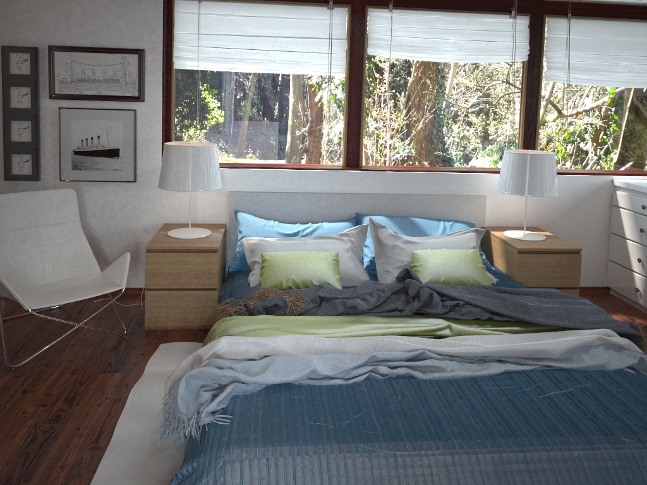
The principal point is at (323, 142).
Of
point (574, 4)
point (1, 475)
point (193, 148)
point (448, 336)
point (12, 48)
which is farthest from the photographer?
point (574, 4)

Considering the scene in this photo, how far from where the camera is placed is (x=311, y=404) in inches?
79.2

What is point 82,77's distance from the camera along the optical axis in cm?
371

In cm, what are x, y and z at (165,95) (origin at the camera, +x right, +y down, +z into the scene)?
(-111, -33, 385)

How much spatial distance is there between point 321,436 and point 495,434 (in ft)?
1.93

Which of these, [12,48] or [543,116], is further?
[543,116]

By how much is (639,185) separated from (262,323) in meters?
2.91

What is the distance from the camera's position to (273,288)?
3.03 m

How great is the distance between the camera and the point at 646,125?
4325 mm

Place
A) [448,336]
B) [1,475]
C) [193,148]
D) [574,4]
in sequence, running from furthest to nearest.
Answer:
[574,4]
[193,148]
[448,336]
[1,475]

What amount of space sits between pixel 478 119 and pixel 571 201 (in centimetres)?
93

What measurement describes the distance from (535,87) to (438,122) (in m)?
0.79

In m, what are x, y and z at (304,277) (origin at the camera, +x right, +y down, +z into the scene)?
(-0.11, 0.76, 3.11)

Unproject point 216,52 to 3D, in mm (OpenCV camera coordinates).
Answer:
(-758, -640, 3903)

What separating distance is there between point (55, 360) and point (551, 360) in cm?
245

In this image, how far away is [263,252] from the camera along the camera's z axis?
133 inches

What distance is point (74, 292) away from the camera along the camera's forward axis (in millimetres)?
3065

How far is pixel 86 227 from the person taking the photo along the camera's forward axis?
382cm

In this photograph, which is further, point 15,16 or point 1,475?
point 15,16

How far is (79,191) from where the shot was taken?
3.80 metres

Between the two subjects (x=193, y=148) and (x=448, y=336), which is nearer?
(x=448, y=336)

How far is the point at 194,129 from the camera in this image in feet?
13.0

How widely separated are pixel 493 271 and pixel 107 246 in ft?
8.69
